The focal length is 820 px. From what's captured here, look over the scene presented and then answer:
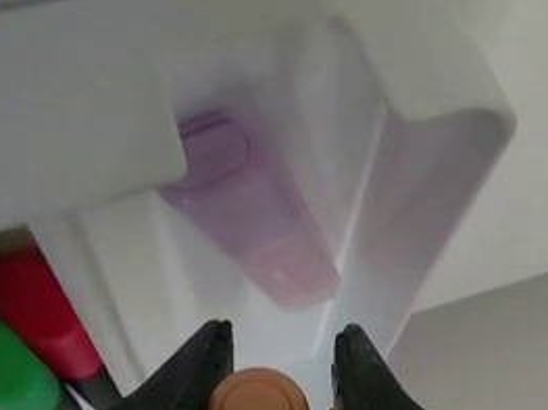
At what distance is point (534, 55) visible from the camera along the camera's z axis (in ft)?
0.636

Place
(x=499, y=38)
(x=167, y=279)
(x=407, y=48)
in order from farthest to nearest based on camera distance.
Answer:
1. (x=167, y=279)
2. (x=499, y=38)
3. (x=407, y=48)

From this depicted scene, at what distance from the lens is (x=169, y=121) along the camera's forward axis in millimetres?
122

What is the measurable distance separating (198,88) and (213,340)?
2.11 inches

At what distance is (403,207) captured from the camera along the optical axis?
0.197 m

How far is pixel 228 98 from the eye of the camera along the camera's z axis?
0.164m

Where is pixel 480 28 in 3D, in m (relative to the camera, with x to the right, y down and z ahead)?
(0.045, -0.038, 0.176)

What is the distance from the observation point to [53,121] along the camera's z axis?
0.396 feet

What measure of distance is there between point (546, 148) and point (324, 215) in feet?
0.241

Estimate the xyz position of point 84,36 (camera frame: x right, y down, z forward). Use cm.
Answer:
(-2.9, -2.6, 12.8)

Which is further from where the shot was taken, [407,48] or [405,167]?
[405,167]

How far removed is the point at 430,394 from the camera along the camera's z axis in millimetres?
410

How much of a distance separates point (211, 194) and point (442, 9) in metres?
0.060

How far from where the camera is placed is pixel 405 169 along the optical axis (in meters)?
0.189

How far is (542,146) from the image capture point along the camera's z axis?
0.805 feet

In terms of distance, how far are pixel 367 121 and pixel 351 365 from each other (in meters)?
0.090

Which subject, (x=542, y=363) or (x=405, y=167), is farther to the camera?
(x=542, y=363)

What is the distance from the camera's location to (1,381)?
16.9 cm

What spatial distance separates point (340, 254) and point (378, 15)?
13.7 centimetres

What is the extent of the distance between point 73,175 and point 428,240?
3.76 inches

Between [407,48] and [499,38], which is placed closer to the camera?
[407,48]

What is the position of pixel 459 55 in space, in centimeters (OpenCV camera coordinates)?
(3.0, -2.4, 13.0)

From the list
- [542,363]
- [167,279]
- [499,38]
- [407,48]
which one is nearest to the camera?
[407,48]
